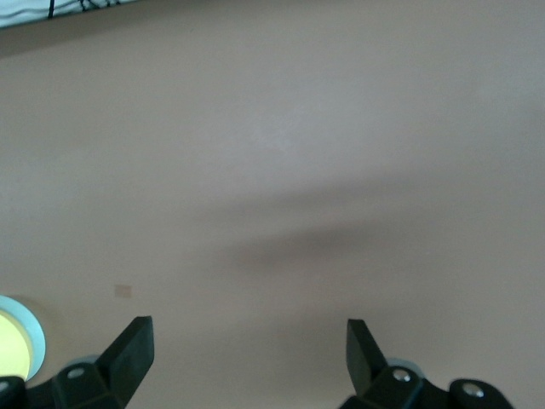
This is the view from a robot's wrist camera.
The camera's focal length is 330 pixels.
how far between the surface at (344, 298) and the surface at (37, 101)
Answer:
0.618 metres.
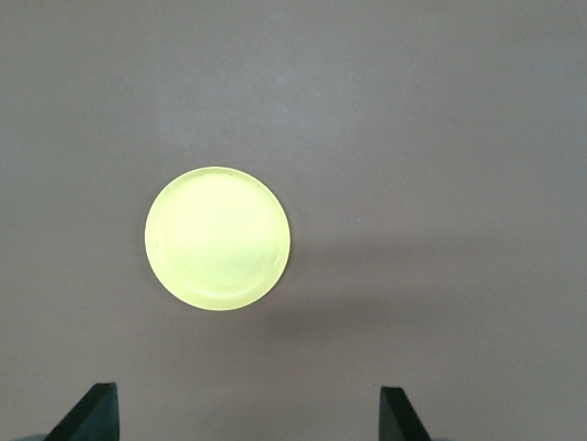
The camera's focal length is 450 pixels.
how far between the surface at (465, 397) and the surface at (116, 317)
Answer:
0.487 metres.
